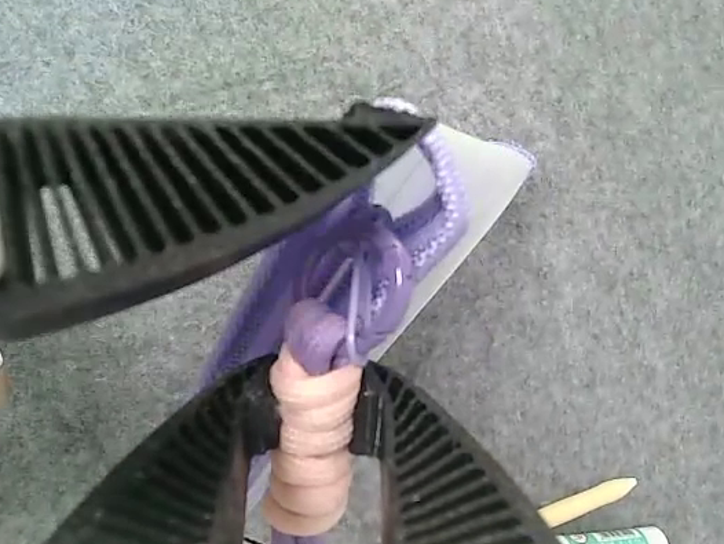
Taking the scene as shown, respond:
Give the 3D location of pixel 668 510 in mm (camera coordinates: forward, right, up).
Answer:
(348, 171, -133)

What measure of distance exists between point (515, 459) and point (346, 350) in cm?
24.7

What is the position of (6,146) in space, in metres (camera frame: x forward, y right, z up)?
(0.079, -0.045, 0.016)

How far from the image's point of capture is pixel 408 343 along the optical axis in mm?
329

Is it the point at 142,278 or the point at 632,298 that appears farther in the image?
the point at 632,298

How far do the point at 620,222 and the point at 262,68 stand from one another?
224 millimetres

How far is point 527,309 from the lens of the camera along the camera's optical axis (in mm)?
347

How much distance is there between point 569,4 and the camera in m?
0.385

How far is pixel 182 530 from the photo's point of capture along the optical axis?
8.3 cm

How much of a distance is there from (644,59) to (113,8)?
0.313 m

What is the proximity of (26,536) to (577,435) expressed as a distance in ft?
0.908

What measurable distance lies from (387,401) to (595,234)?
283mm

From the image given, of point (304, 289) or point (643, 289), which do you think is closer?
point (304, 289)

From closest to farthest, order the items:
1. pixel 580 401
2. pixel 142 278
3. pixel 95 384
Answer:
pixel 142 278 → pixel 95 384 → pixel 580 401

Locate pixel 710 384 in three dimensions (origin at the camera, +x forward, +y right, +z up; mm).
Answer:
(366, 205, -66)

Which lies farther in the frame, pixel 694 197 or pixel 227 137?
pixel 694 197

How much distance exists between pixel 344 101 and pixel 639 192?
0.186m

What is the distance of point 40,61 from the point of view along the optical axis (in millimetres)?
308

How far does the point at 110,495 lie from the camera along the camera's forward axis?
88 mm

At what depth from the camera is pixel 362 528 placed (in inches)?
12.16

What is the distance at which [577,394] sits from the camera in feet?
1.135

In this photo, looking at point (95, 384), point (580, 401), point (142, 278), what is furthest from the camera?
point (580, 401)

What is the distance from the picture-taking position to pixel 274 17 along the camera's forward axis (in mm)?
339
